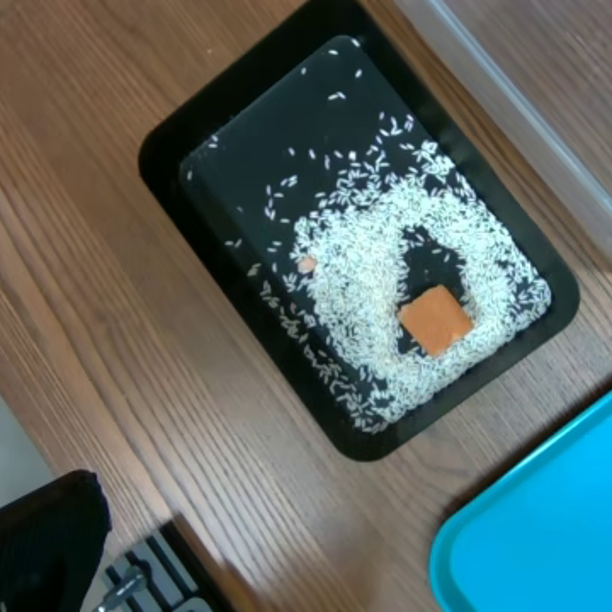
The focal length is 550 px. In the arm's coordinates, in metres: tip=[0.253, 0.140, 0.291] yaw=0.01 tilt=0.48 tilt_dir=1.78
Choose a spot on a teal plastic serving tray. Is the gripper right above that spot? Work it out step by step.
Teal plastic serving tray: pixel (527, 551)
Where the gripper would land: (410, 362)
Offset right in the picture ≈ 0.082 m
Offset up in the picture ≈ -0.130 m
Picture right, in the arm's axes = (cos(yaw), sin(yaw)) = (cos(0.01), sin(0.01)) = (1.000, 0.010)
Picture up, in the arm's axes = (-sin(yaw), cos(yaw)) = (-0.010, 1.000)
Move = offset right * picture right + offset up * picture up = 0.082 * (1.000, 0.010) + (-0.130) * (-0.010, 1.000) = (0.083, -0.129) m
Target = tip + move = (0.253, 0.140) + (0.083, -0.129) = (0.336, 0.011) m
Distance to move = sqrt(0.083^2 + (-0.129)^2) = 0.153 m
Lined up (within 0.02 m)? 0.153 >= 0.02, so no
